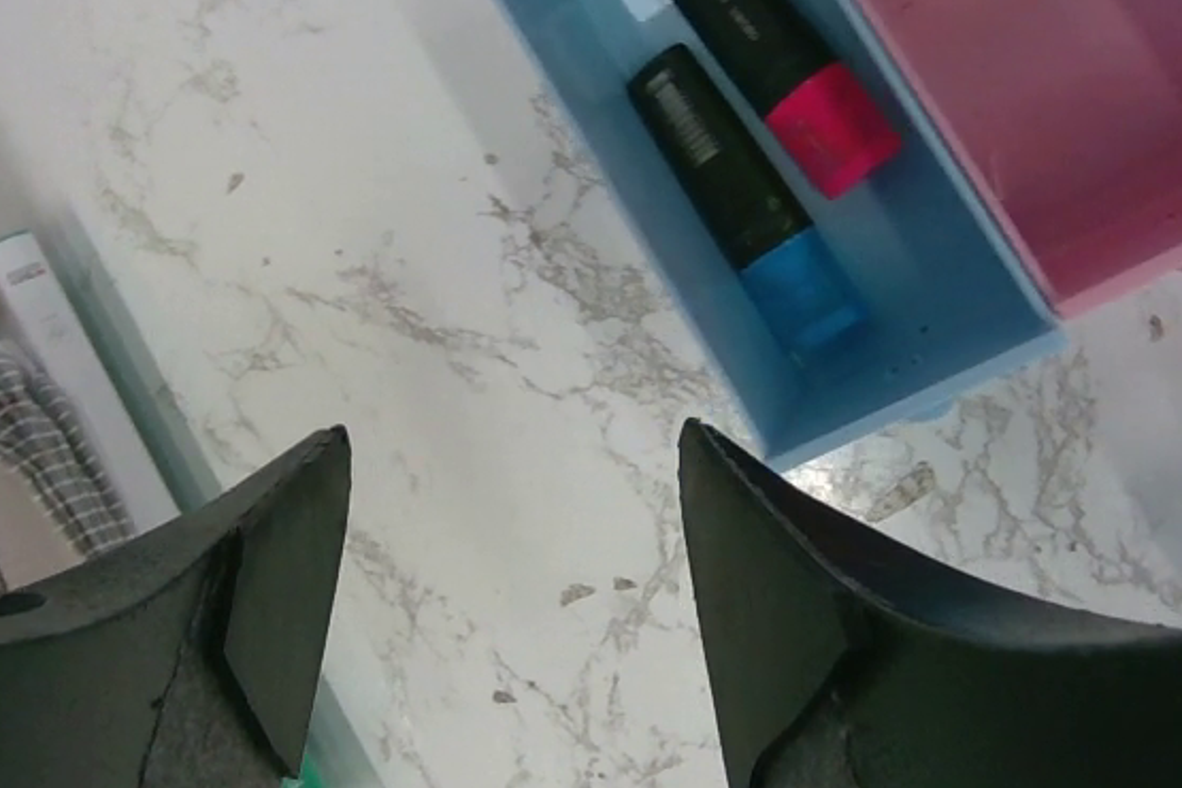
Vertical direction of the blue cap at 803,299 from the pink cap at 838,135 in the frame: down
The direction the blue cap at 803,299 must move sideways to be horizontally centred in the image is left.
